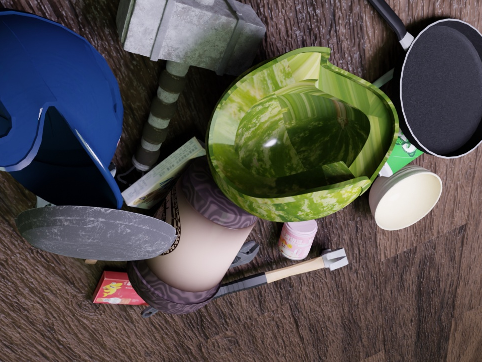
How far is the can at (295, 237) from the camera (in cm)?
94.0
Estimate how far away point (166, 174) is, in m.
0.728
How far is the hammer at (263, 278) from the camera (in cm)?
97.7
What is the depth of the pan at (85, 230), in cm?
68.1
